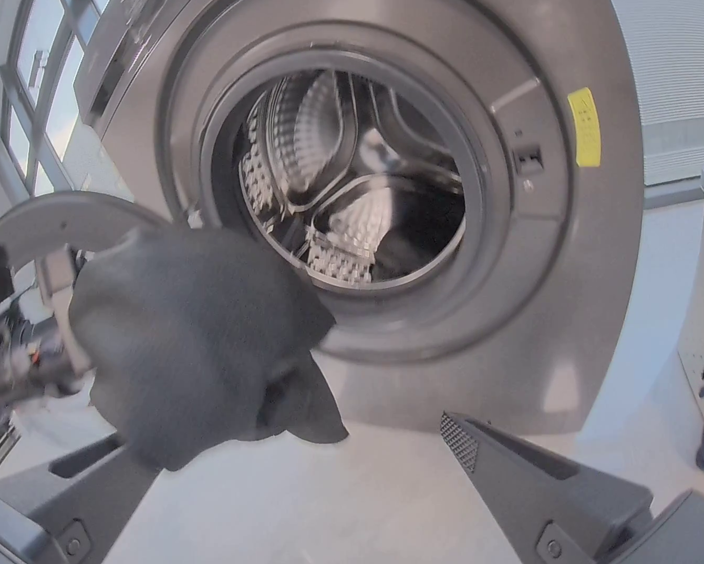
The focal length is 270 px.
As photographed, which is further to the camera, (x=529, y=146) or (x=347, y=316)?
(x=347, y=316)

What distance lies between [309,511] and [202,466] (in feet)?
1.15

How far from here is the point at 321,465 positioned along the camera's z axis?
0.51 m

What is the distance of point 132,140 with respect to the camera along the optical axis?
266 mm

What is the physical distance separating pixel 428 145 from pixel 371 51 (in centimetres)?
31.6

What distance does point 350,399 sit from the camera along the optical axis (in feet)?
1.58

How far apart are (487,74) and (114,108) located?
1.391ft

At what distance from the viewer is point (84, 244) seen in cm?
24.2

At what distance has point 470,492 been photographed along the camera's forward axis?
0.38 meters

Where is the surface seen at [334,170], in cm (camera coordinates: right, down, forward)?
(-3.1, -22.6, 52.8)

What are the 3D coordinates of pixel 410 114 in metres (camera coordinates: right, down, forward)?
(0.108, -0.286, 0.428)

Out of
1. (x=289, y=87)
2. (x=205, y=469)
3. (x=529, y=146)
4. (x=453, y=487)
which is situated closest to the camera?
(x=529, y=146)

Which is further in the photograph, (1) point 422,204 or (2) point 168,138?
(1) point 422,204

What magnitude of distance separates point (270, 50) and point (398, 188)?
36.9 centimetres

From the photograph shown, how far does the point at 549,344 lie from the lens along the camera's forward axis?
0.889ft

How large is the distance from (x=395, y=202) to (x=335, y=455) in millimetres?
539

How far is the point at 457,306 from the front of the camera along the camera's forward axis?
0.29 metres

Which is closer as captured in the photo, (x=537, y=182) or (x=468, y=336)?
(x=537, y=182)

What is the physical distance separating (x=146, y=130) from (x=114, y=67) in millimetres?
94

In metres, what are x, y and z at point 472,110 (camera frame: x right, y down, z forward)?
(0.093, -0.124, 0.176)

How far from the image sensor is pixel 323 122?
0.49 meters

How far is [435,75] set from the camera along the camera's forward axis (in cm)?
16.7

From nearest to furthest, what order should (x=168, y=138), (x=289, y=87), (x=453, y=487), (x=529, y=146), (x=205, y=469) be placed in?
(x=529, y=146)
(x=168, y=138)
(x=453, y=487)
(x=289, y=87)
(x=205, y=469)
